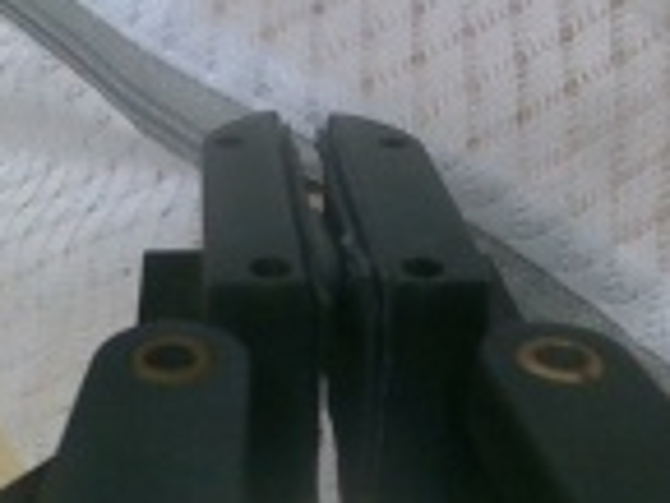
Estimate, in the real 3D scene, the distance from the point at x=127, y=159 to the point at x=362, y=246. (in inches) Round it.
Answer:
approx. 4 in
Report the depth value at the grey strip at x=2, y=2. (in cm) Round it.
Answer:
approx. 16 cm
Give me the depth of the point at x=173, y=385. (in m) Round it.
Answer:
approx. 0.07 m
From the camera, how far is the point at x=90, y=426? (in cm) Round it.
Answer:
approx. 6 cm
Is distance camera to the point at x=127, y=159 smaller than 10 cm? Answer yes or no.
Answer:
no
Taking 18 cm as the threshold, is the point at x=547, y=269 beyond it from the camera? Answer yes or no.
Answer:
no
